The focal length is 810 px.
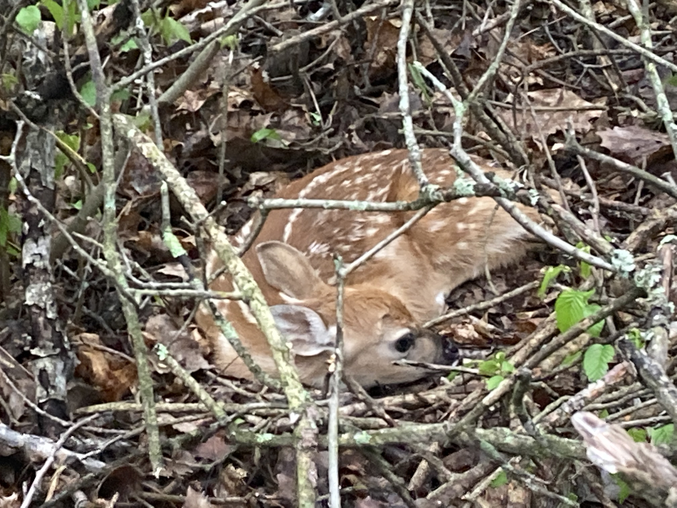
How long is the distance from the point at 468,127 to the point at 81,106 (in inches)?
98.9

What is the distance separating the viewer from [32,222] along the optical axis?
3074mm

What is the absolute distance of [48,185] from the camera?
314cm

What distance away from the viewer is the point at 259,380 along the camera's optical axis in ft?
7.82

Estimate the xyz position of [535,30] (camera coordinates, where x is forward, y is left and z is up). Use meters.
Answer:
(5.02, -1.21, 1.38)

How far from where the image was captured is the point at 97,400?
3.38 meters

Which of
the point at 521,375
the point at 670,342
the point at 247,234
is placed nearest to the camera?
the point at 521,375

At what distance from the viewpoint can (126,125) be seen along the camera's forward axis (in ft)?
8.52

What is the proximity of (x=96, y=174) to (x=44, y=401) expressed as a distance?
53.3 inches

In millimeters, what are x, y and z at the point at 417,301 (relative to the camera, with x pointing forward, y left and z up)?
(4500, -439, -263)

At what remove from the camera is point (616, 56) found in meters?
5.16

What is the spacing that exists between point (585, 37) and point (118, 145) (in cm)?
337

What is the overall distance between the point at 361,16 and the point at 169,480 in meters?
2.29

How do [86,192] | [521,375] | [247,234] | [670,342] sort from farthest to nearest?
1. [247,234]
2. [86,192]
3. [670,342]
4. [521,375]

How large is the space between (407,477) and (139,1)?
6.96 feet

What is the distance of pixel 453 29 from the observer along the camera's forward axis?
5.47m

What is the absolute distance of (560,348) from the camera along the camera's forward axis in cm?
248

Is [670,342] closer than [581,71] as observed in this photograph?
Yes

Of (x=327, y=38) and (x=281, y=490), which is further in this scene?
(x=327, y=38)

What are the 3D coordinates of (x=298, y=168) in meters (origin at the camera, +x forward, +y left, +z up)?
(5.29, 0.26, 0.55)

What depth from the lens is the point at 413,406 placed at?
10.7 ft

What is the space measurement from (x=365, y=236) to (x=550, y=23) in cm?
207

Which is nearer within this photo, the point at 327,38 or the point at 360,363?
the point at 360,363
